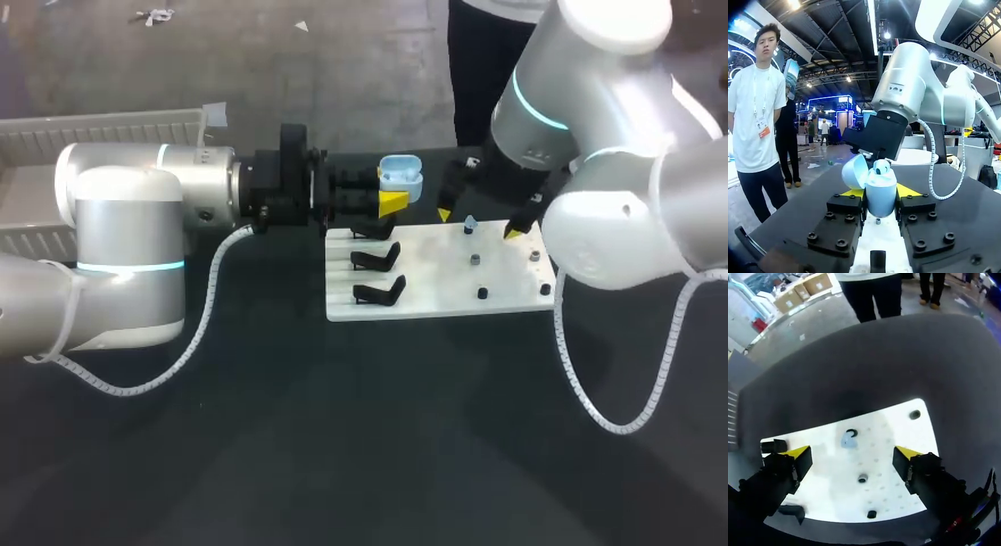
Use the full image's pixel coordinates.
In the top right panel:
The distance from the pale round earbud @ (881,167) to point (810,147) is 526.3 centimetres.
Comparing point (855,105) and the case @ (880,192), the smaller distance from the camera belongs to the case @ (880,192).
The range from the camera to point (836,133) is 568.8 centimetres.
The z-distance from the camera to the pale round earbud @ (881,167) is 9.8 centimetres.
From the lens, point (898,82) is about 18.5 centimetres away.
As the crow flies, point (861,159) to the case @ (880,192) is 3.5 centimetres.
